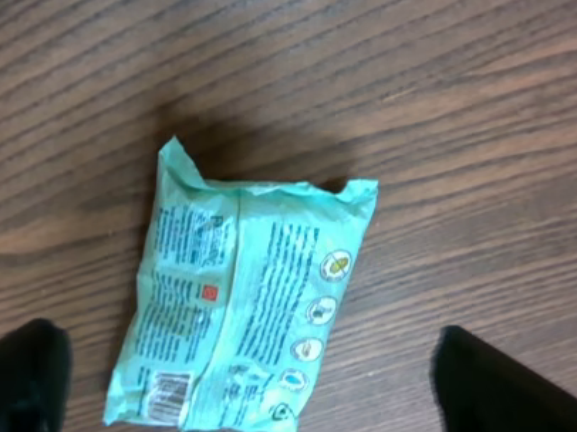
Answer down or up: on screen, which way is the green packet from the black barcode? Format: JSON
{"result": "up"}
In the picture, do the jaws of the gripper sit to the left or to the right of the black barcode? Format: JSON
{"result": "right"}
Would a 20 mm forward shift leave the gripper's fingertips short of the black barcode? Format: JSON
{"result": true}
